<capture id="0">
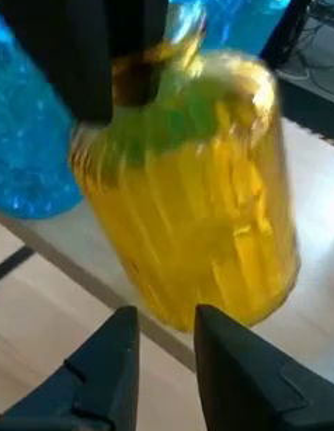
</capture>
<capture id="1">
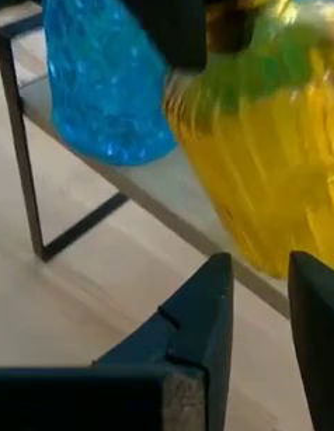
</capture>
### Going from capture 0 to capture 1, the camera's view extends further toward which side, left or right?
left

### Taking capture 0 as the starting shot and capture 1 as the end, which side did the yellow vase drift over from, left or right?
left

